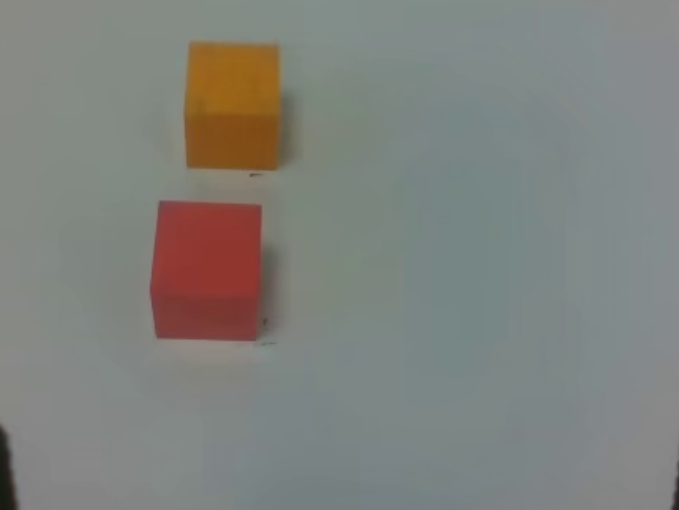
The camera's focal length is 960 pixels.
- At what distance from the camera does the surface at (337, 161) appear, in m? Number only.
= 0.453
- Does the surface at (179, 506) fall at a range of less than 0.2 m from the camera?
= Nope
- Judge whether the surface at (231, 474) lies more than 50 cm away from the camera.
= Nope
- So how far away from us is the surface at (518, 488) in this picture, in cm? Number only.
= 37.0
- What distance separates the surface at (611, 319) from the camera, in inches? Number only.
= 16.5
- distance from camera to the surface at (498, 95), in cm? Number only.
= 49.0
